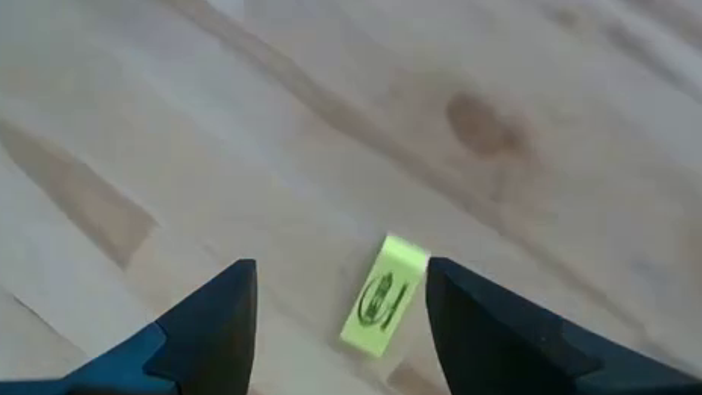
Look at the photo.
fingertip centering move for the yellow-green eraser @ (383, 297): Right by 0.024 m; down by 0.059 m
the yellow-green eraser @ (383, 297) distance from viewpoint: 0.209 m
